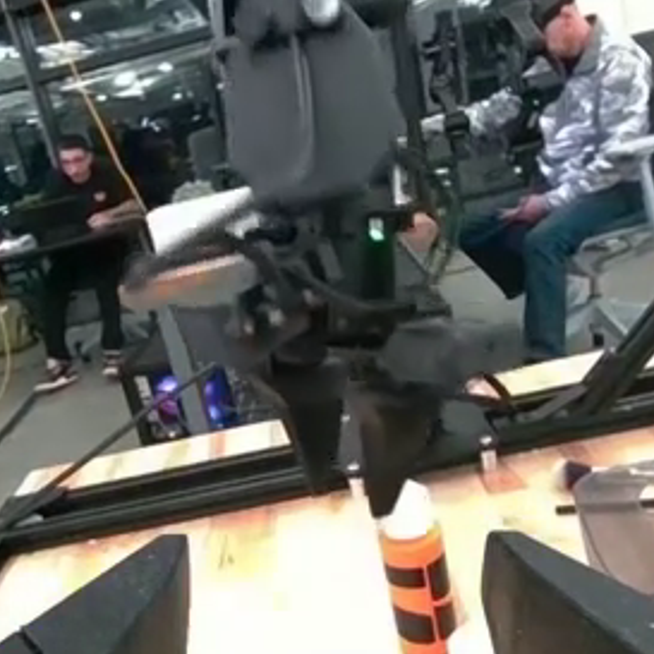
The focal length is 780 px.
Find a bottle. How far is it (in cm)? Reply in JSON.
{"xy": [408, 528], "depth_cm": 40.7}
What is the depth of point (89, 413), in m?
3.776
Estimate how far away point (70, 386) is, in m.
4.254
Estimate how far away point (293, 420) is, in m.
0.404
